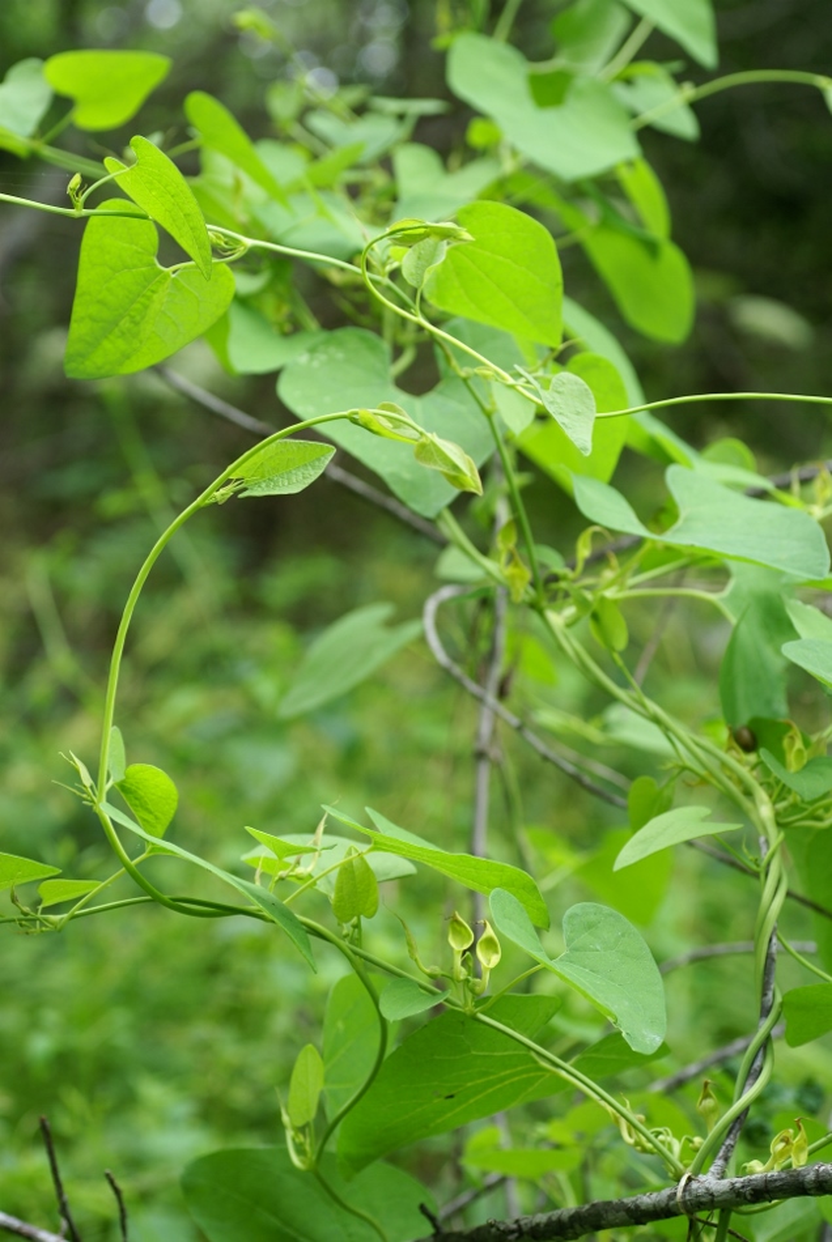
Give me the range from the camera to the heart-shaped leaf at (135,300). -> Approx. 18.3 in
Is pixel (758,764) further back in the scene than the green leaf at (448,1080)? -> Yes
At what distance from the camera does the small young leaf at (453,864) appear? -> Approx. 15.8 in
What's the depth of pixel (768,620) in this frame? -> Approx. 20.5 in
distance from camera to pixel (607,968)? -> Approx. 16.4 in
